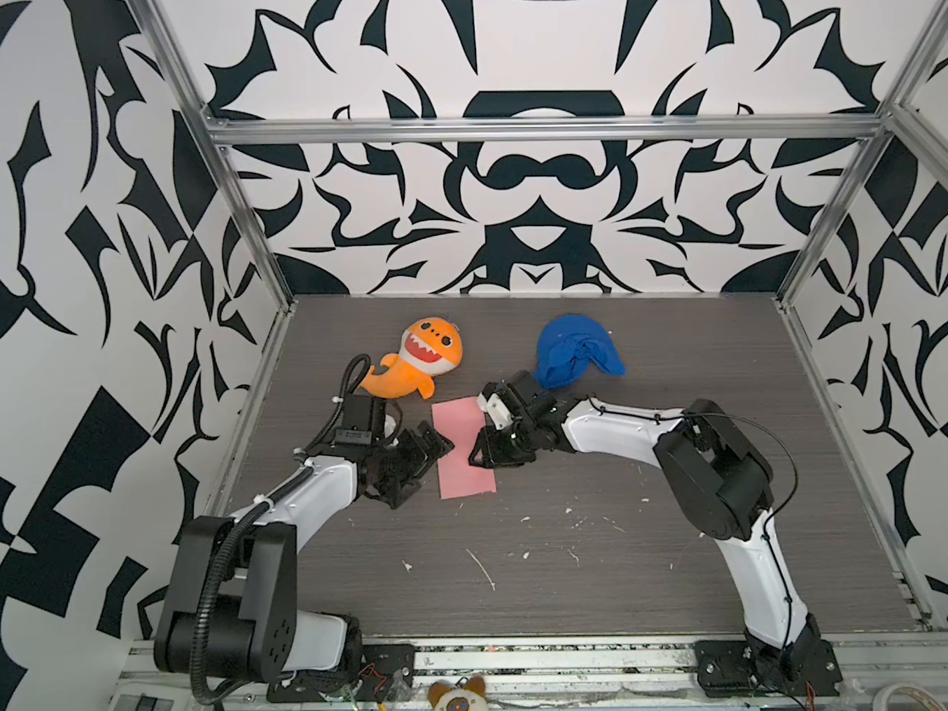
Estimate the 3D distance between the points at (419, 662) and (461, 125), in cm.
88.4
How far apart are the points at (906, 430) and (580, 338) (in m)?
0.589
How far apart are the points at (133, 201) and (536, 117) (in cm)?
66.2
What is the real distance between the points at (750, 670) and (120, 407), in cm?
97.2
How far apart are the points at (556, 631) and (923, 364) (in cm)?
73.4
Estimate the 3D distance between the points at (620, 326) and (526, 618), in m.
0.672
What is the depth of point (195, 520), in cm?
46.6
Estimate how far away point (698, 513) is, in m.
0.575
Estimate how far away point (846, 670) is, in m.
0.775
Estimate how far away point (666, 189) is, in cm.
109.2
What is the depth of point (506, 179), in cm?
106.2
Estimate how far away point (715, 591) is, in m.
0.834
